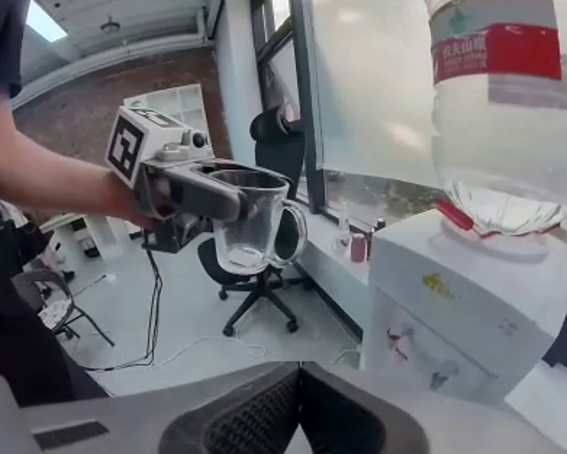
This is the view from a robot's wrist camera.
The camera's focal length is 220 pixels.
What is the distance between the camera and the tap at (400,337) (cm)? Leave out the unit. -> 33.7
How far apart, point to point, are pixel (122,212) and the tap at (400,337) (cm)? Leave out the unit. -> 47.7
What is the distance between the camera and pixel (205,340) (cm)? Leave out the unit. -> 122.0
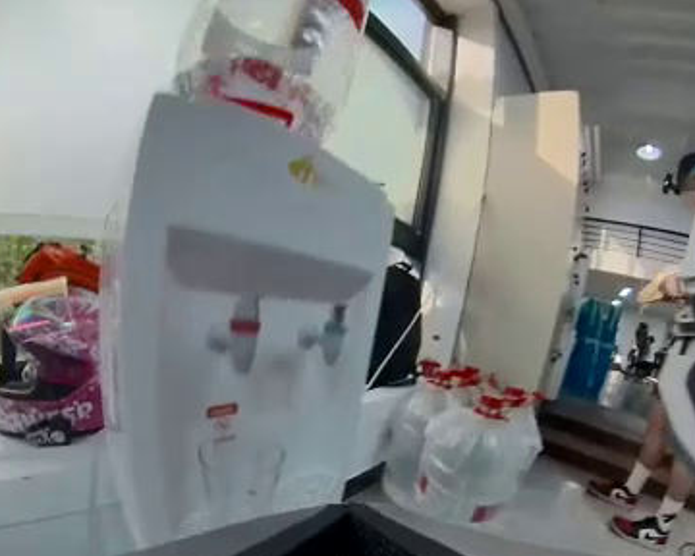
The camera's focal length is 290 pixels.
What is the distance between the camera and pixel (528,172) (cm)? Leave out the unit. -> 121.6
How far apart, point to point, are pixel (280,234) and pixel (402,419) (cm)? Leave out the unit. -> 88.8
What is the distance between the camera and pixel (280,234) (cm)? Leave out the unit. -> 26.4
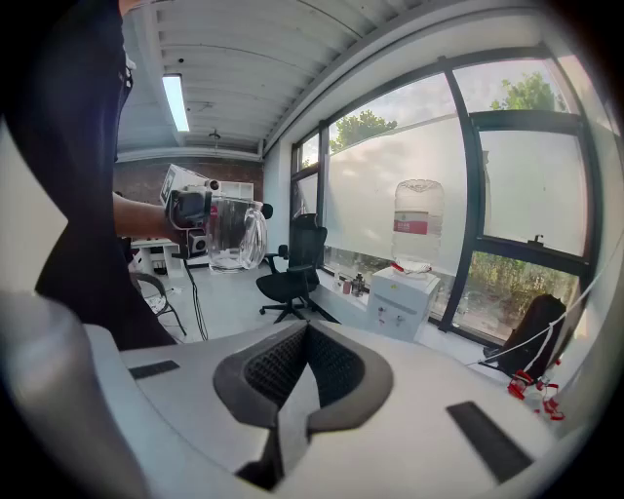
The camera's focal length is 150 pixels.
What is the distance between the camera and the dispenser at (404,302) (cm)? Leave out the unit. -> 60.1
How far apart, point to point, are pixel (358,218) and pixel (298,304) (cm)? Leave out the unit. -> 120.8
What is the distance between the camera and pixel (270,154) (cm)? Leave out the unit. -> 297.5
